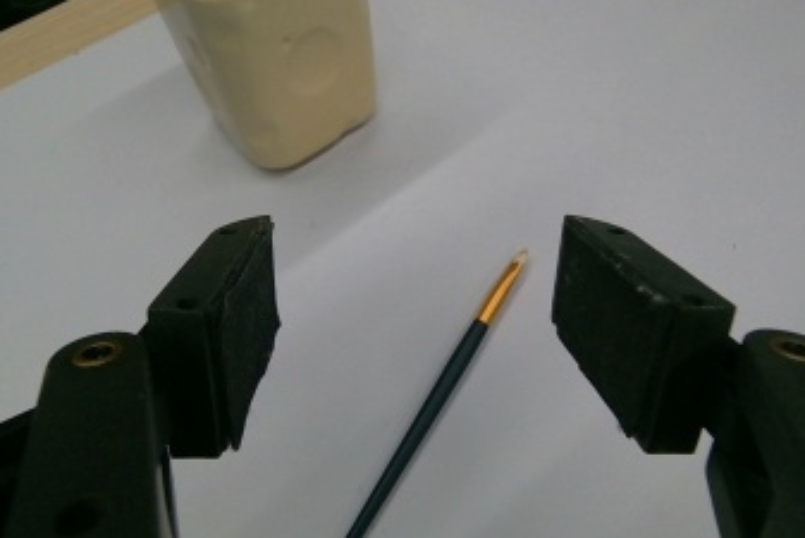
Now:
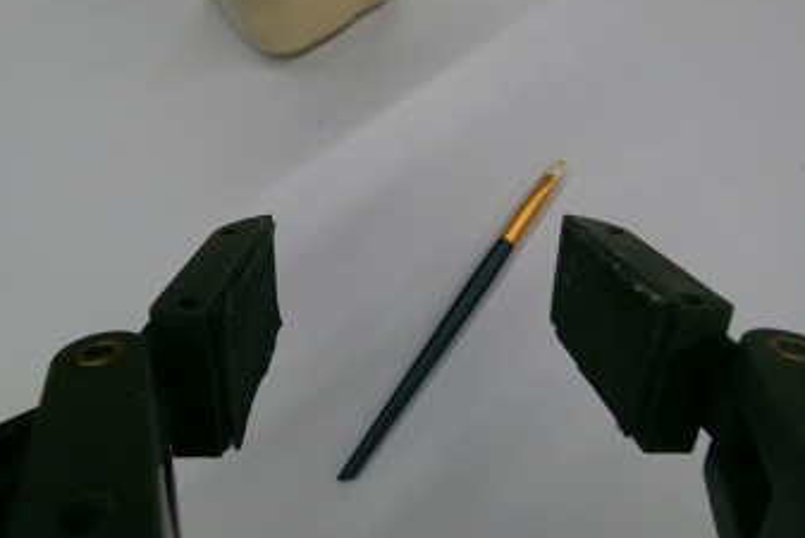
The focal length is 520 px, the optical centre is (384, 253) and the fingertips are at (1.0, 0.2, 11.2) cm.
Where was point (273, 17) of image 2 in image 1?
[269, 137]
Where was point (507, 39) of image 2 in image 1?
[472, 149]
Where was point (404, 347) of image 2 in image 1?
[395, 424]
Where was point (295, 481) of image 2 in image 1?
out of view
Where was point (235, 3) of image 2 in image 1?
[237, 128]
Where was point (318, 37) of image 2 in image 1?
[309, 153]
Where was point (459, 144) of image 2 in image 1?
[435, 239]
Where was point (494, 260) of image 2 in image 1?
[472, 338]
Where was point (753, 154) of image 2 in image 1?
[691, 235]
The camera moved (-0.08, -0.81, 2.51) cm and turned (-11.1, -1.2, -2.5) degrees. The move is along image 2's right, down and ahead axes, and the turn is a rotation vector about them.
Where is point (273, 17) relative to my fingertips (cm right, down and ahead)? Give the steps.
Match in image 1: (269, 137)
Lens distortion: small
Without the rotation = (269, 137) rotated by (11.1, 1.2, 2.5) degrees = (281, 21)
Shift in x = 281 − 273 = 8 px, too small to triangulate
Estimated depth ≈ 22.0 cm
Right of the camera = (x − centre x) × depth ÷ focal length = (273 − 384) × 22.0 ÷ 520 = -4.7 cm
Down from the camera = (y − centre y) × depth ÷ focal length = (17 − 253) × 22.0 ÷ 520 = -10.0 cm
From the fingertips = (right, down, depth) − fingertips = (-4.7, -10.0, 22.0) − (1.0, 0.2, 11.2) = (-5.7, -10.2, 10.8) cm
Would the fingertips close on that exact spot? no
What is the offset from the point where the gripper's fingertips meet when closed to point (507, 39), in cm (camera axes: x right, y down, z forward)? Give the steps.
Match in image 1: (472, 149)
Lens distortion: small, but there's too little parallax to triangulate reliably
Estimated depth ≈ 24.4 cm
Right of the camera = (x − centre x) × depth ÷ focal length = (507 − 384) × 24.4 ÷ 520 = 5.8 cm
Down from the camera = (y − centre y) × depth ÷ focal length = (39 − 253) × 24.4 ÷ 520 = -10.0 cm
From the fingertips = (right, down, depth) − fingertips = (5.8, -10.0, 24.4) − (1.0, 0.2, 11.2) = (4.8, -10.2, 13.2) cm
Would the fingertips close on that exact spot? no
